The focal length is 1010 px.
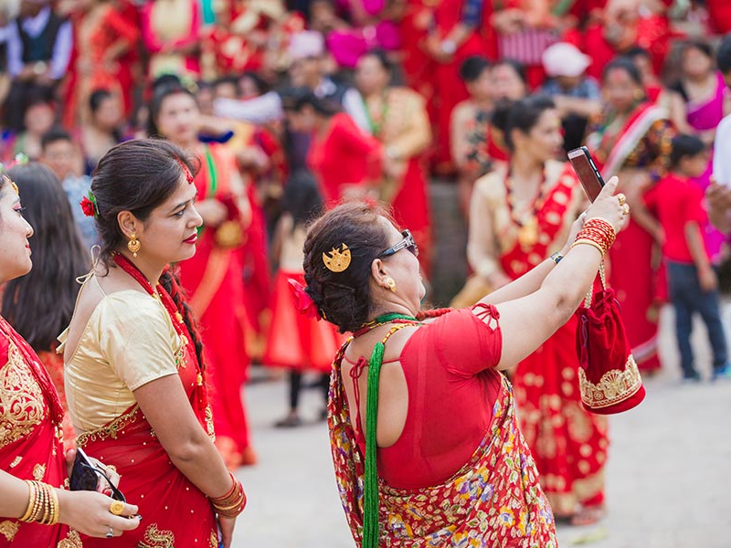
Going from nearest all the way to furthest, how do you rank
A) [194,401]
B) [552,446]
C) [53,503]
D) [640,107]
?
[53,503] < [194,401] < [552,446] < [640,107]

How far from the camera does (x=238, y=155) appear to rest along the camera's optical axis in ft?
25.7

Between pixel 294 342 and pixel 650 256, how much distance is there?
103 inches

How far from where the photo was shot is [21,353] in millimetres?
2306

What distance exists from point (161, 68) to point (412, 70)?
8.31 feet

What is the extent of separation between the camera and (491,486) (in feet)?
7.89

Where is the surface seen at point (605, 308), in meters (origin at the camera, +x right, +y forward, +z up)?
(0.62, 2.61, -0.09)

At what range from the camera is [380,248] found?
2.42 m

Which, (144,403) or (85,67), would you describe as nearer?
(144,403)

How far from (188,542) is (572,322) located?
2.50 metres

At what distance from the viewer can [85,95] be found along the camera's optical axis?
10065mm

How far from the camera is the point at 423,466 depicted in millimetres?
2381

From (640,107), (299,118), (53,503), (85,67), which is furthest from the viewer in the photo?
(85,67)

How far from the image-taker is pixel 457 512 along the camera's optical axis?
2.41 meters

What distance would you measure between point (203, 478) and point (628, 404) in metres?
1.10

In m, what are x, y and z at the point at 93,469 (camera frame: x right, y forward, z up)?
(-0.63, 2.32, -0.45)

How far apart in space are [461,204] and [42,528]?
7257 millimetres

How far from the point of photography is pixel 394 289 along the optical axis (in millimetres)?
2429

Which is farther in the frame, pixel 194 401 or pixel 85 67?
pixel 85 67

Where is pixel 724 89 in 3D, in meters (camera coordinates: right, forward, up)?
(2.82, 7.99, 1.45)

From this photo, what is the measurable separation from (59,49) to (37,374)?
881 cm

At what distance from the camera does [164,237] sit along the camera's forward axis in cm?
253
